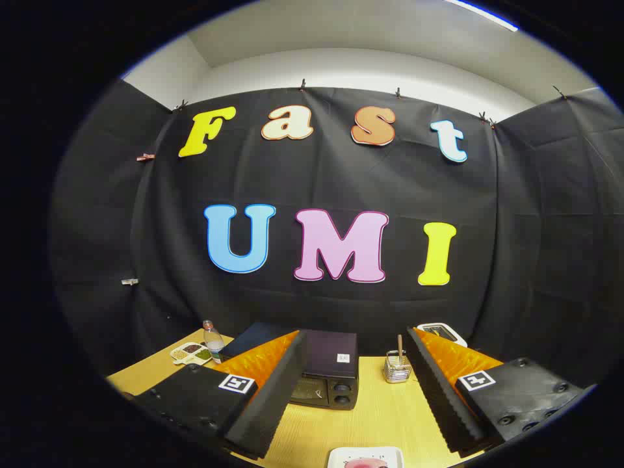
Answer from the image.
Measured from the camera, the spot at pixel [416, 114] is 34.8 inches away.
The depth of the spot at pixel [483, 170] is 31.2 inches.
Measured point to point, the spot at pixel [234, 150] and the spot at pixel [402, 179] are 33.0 inches apart.
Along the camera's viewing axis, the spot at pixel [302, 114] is 36.6 inches out.
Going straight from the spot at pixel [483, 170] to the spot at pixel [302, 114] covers 40.9 inches.
